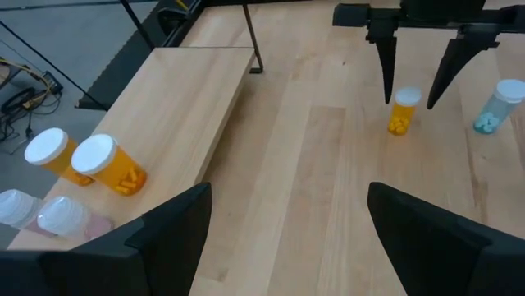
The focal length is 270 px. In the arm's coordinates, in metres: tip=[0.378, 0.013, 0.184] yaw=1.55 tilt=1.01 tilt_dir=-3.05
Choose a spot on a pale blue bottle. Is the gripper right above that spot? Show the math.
Pale blue bottle: pixel (494, 108)
Going straight down, the gripper lands at: (309, 286)
Offset right in the image ≈ 0.212 m
Offset up in the image ≈ 0.153 m
Image right, in the arm's axes = (cos(yaw), sin(yaw)) = (cos(1.55), sin(1.55)) = (0.021, 1.000)
Image up, in the arm's axes = (-sin(yaw), cos(yaw)) = (-1.000, 0.021)
Move = offset right × image right + offset up × image up = 0.212 × (0.021, 1.000) + 0.153 × (-1.000, 0.021) = (-0.149, 0.215) m
New position = tip + move = (0.378, 0.013) + (-0.149, 0.215) = (0.229, 0.228) m
Distance to move = √((-0.149)² + 0.215²) = 0.262 m
Lined up (within 0.02 m)? 0.262 ≥ 0.02, so no
